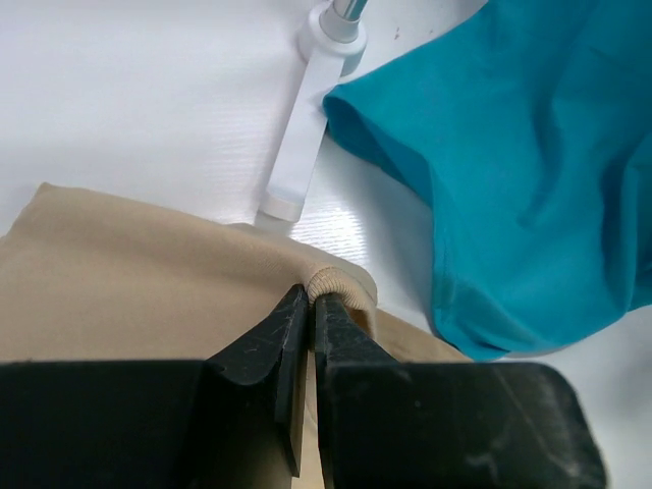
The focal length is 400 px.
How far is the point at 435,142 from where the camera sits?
34.9cm

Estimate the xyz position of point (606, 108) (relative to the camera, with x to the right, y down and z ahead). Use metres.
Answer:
(0.235, -0.120, 0.334)

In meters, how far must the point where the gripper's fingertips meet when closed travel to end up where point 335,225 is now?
0.165

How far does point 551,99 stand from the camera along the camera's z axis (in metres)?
0.355

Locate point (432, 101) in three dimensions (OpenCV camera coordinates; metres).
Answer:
(0.095, -0.136, 0.364)

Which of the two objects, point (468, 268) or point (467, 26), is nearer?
point (468, 268)

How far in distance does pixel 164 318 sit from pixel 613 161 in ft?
1.194

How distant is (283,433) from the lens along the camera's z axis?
2.78 inches

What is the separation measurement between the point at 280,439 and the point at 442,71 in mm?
390

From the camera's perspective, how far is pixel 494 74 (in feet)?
1.263

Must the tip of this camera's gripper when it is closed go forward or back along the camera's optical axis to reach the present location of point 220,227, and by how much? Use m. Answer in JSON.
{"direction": "forward", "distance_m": 0.056}

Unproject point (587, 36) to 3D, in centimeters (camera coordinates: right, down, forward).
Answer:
(21.7, -17.9, 33.0)

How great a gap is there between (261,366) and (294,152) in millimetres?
242

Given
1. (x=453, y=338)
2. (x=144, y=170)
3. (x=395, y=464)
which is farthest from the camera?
(x=453, y=338)

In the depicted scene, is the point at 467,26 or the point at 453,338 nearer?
the point at 453,338

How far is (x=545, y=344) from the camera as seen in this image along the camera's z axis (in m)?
0.309

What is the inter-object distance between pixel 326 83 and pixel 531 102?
197mm

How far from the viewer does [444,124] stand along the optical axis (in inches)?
14.04

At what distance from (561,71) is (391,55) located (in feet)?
0.501

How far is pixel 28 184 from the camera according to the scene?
253 mm

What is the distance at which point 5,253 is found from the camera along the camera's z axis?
0.717ft

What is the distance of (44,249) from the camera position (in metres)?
0.219

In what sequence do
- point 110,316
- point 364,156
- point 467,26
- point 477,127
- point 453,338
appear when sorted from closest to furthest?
point 110,316
point 453,338
point 364,156
point 477,127
point 467,26

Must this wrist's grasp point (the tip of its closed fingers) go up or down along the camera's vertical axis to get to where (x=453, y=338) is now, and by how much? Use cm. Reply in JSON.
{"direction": "down", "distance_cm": 5.1}

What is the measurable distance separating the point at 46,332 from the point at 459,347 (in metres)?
0.268

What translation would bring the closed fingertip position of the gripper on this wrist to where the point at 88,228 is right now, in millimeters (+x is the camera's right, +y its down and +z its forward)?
(-125, -28, 65)

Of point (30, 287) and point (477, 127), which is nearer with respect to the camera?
point (30, 287)
